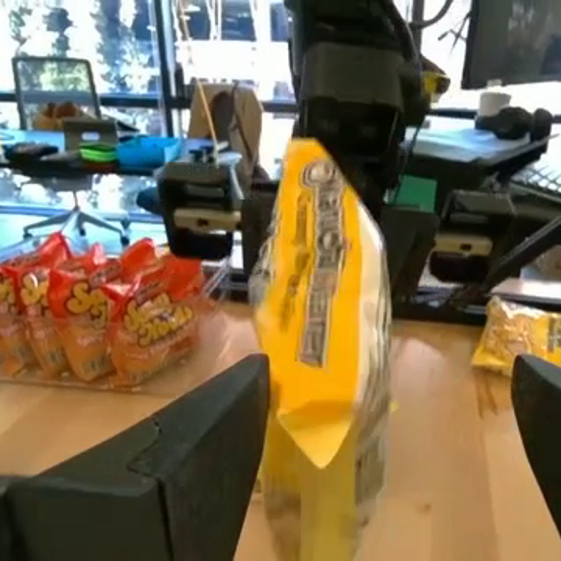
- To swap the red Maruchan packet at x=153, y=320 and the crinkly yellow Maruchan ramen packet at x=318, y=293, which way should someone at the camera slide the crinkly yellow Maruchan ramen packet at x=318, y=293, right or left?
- Left
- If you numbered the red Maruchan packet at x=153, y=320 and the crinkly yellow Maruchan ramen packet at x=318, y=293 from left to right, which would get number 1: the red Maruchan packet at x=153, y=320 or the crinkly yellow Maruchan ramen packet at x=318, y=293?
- The red Maruchan packet
